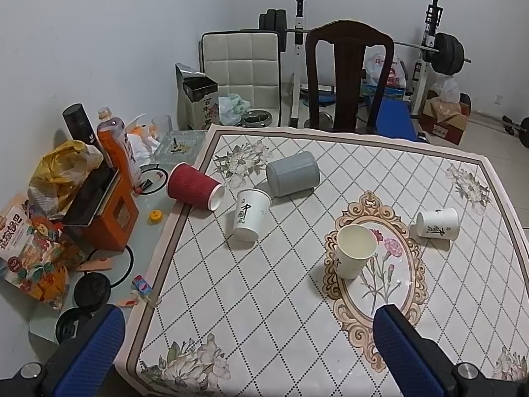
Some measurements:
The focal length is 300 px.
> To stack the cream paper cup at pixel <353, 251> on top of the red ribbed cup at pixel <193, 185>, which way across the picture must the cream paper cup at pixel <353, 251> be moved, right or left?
Left
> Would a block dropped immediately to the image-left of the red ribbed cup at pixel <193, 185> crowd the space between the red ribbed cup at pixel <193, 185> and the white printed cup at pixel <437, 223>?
No
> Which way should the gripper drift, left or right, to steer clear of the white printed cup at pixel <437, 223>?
Left
